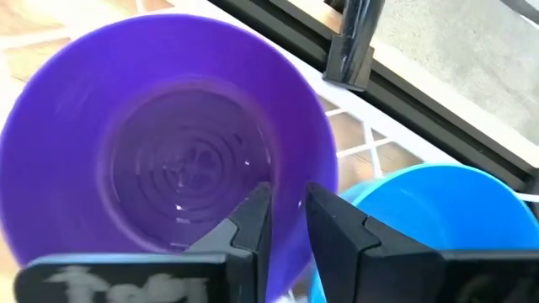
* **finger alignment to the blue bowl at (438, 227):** right 9.1 cm, then down 4.5 cm
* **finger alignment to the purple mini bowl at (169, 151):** left 6.1 cm, then up 0.6 cm
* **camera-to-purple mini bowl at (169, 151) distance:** 13.9 cm
